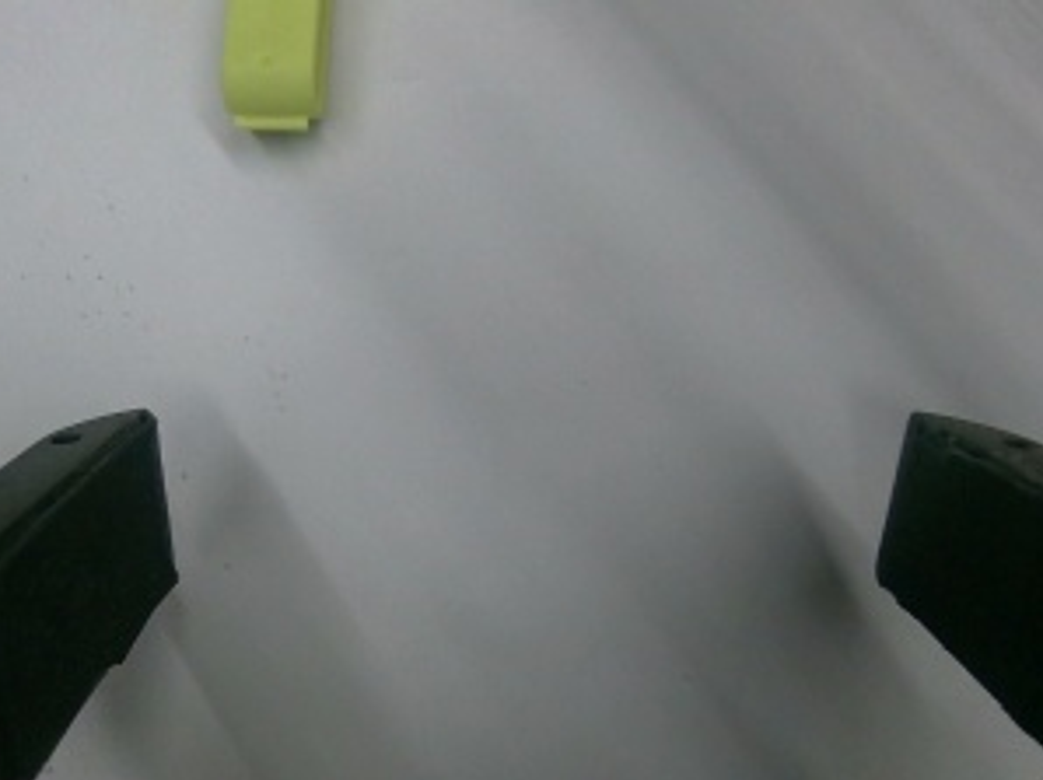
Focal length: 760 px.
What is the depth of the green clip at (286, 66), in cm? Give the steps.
True size ≈ 1.4 cm
Edges: (225, 66), (327, 66)
Apparent size = 327 − 225 = 102 px
Distance from the camera = focal length × true size ÷ apparent size = 760 × 1.4 ÷ 102 = 10.4 cm
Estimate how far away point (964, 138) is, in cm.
11.6
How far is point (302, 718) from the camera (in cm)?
9.8
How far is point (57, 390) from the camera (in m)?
0.105
